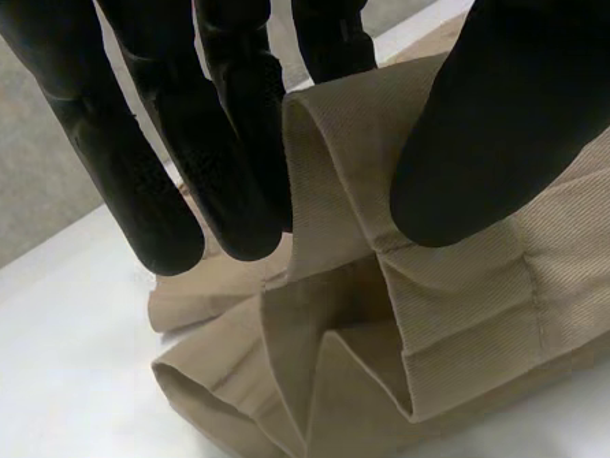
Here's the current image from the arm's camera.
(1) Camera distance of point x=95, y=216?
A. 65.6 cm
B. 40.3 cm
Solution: A
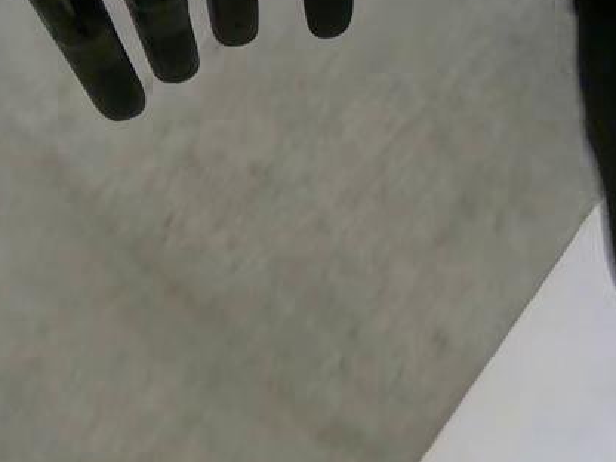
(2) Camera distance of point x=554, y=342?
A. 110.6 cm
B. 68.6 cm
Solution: B
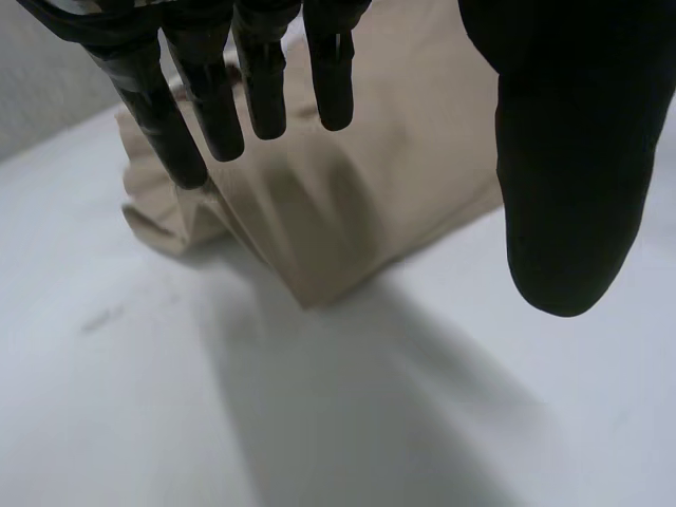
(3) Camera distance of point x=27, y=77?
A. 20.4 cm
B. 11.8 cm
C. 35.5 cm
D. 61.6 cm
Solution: D
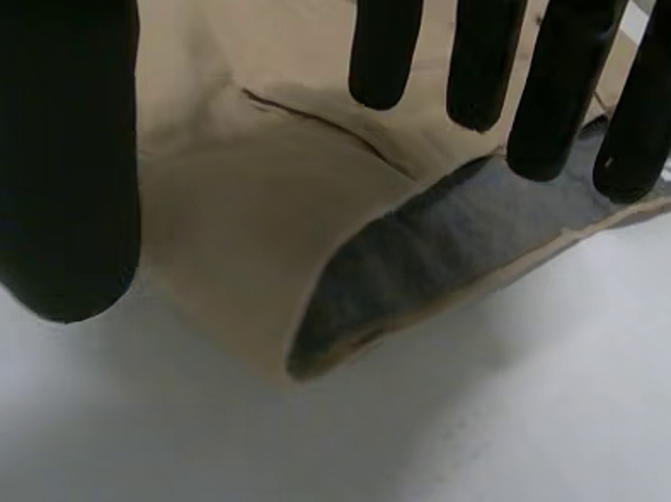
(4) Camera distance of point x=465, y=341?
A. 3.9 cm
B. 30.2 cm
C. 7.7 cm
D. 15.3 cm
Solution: B
